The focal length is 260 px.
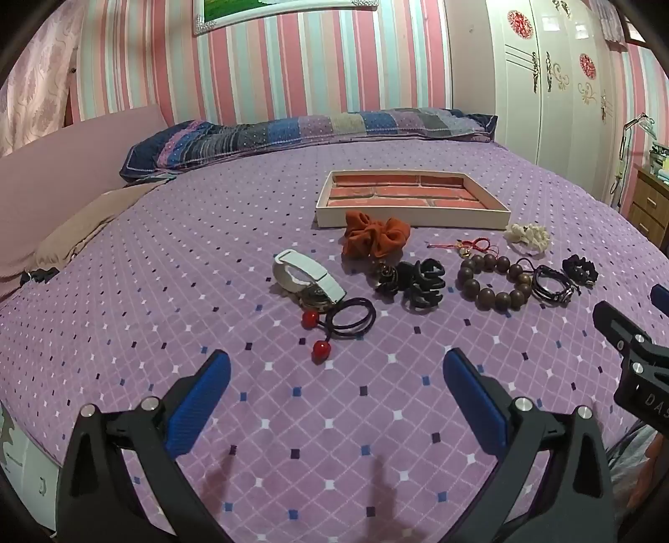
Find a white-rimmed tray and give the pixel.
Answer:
[412, 218]

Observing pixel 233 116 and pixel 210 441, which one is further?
pixel 233 116

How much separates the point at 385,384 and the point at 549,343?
0.591ft

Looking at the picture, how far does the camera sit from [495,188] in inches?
21.26

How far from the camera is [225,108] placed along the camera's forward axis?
149.7 cm

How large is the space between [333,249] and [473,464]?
0.293m

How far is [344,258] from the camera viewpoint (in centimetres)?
32.7

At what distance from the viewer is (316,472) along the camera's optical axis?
14.2 cm

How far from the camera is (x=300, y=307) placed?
26.3 centimetres

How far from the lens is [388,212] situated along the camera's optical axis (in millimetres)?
380

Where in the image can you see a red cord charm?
(464, 245)

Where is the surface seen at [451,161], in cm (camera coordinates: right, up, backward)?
(39.5, 38.3, -75.2)

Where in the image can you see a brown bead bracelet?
(494, 280)

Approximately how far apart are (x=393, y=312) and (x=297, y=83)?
1.860 m

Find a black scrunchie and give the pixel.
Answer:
[579,269]

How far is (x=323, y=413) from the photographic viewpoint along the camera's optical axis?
17.7 cm

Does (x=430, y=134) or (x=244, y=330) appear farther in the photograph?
(x=430, y=134)

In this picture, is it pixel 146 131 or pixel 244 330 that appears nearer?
pixel 244 330

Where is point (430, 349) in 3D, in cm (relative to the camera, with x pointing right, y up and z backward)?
(8.4, -6.7, -21.0)

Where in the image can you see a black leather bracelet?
(552, 284)

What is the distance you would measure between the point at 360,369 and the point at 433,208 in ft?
0.916

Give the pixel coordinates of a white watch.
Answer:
[303,277]

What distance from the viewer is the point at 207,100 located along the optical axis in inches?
56.51
